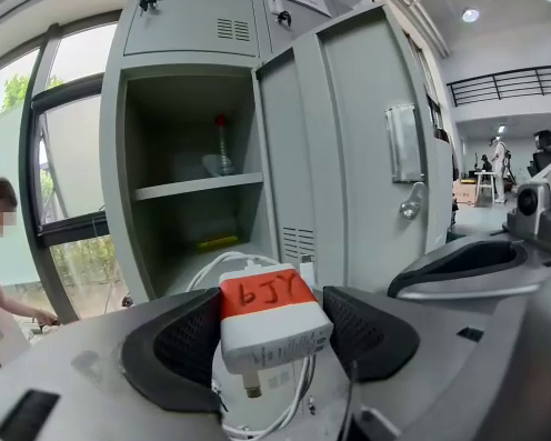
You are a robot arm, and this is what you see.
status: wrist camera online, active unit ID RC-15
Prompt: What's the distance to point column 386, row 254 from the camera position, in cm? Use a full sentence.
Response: Measured from the camera, point column 386, row 254 is 20cm away.

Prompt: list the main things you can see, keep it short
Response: Gripper, white charger with cable, metal locker, windows, person at left edge

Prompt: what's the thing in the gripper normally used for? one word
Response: Charging

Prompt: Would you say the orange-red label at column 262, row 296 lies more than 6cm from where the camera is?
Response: yes

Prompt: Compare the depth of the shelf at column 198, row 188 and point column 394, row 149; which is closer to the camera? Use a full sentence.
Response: Checking the shelf at column 198, row 188 against point column 394, row 149, the one with less depth is point column 394, row 149.

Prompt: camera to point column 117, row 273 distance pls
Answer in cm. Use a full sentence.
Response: Point column 117, row 273 lies at roughly 74cm from the camera.

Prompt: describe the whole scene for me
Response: A gripper is holding a white power adapter with a handwritten orange-red label and a white cable in front of an open grey metal locker. The locker has a red-topped bottle-like item on one level and something yellow below it. There are windows and part of a person on the left, and a bright room with a railing and equipment on the right.

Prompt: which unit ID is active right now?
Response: RC-15

